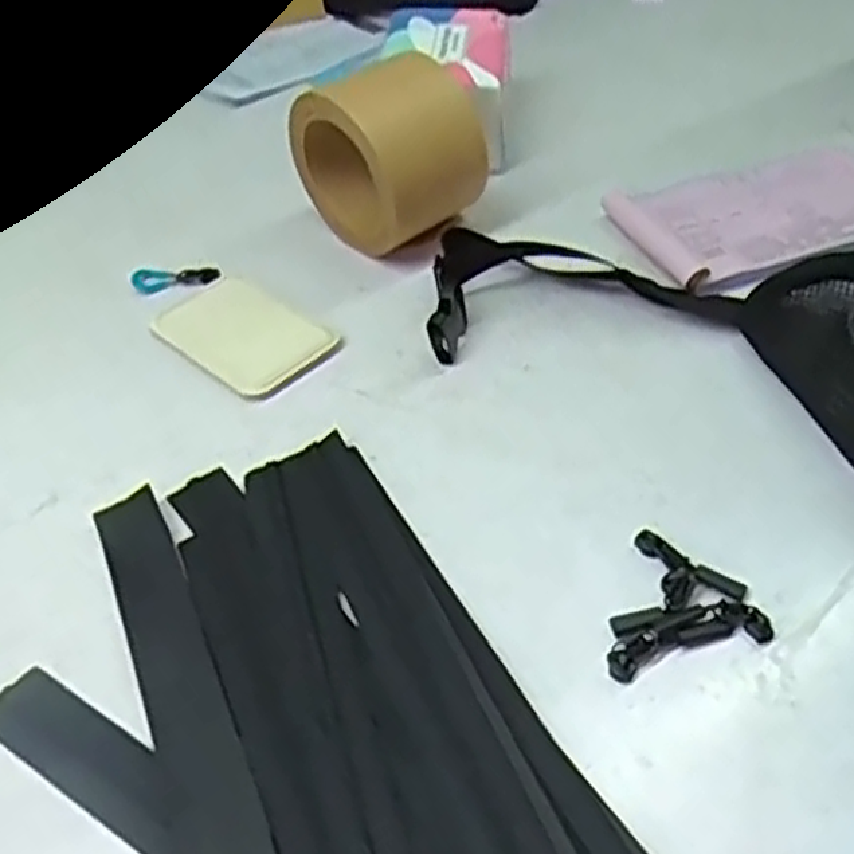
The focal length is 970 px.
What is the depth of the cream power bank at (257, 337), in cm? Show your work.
Endpoints: (151, 324), (340, 341)
True span ≈ 11.0 cm
Apparent span = sqrt((340 - 151)^2 + (341 - 324)^2) = 190 px
Distance = focal length * true span / apparent span = 970 * 11.0 / 190 = 56.2 cm
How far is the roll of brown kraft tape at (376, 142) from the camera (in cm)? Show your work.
Endpoints: (305, 191), (477, 105)
True span ≈ 12.2 cm
Apparent span = sqrt((477 - 305)^2 + (191 - 105)^2) = 192 px
Distance = focal length * true span / apparent span = 970 * 12.2 / 192 = 61.6 cm
